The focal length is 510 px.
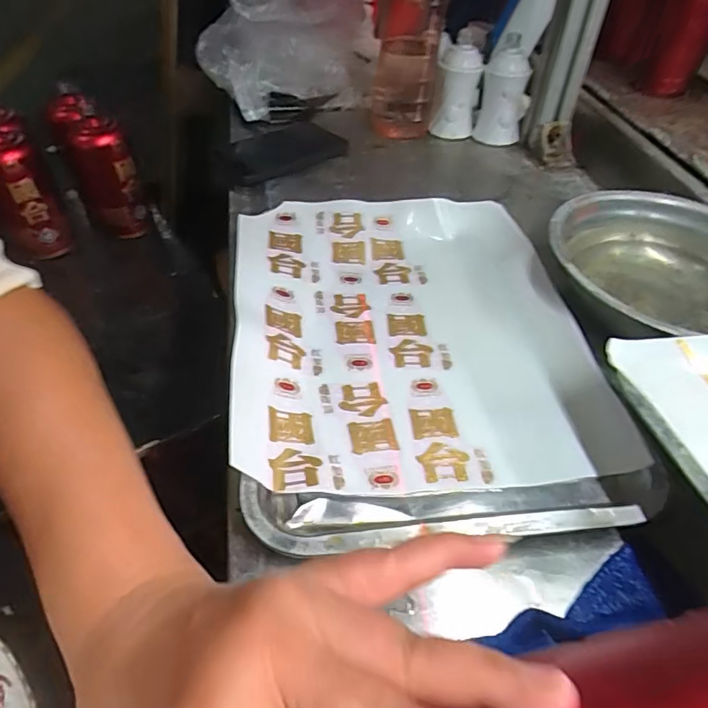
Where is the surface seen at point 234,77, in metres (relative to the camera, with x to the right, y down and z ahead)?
(-0.152, -0.351, 0.650)

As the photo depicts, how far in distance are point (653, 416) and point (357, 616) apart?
22.3cm

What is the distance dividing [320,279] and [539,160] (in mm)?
365

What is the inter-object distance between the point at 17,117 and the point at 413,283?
0.71 metres

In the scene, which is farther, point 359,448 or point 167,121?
point 167,121

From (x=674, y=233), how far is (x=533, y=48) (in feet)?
1.58

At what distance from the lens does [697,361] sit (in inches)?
13.12

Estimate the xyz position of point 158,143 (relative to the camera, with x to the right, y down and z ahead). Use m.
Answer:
(-0.509, -0.547, 1.332)

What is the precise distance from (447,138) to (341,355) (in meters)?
0.43

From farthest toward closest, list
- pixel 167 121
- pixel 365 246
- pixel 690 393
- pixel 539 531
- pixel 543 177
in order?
pixel 167 121
pixel 543 177
pixel 365 246
pixel 690 393
pixel 539 531

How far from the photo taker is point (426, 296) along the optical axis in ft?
1.47

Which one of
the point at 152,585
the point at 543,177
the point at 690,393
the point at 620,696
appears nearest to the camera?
the point at 620,696

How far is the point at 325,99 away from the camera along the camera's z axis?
2.408ft

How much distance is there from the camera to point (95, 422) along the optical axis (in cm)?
24.8

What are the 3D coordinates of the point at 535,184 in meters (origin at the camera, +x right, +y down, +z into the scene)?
(0.218, -0.203, 0.614)

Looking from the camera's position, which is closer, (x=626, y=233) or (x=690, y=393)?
(x=690, y=393)

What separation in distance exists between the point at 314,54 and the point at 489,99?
0.25 metres

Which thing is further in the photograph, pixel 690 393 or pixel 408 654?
pixel 690 393

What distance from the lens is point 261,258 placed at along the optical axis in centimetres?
44.6

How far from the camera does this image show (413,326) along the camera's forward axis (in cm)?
42.4

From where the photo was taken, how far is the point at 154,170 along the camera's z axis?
4.599ft

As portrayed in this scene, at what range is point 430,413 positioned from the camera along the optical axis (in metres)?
0.36

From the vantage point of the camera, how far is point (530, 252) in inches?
17.66
